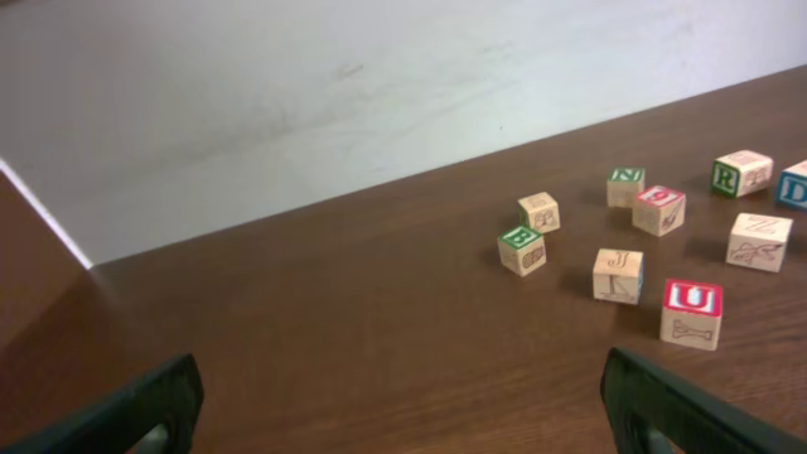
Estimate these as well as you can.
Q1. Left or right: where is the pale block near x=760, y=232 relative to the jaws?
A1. right

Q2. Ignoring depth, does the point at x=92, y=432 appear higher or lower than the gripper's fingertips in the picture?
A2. lower

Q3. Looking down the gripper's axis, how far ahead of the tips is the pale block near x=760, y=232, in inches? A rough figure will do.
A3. about 8 inches

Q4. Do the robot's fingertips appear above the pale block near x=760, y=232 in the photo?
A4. no

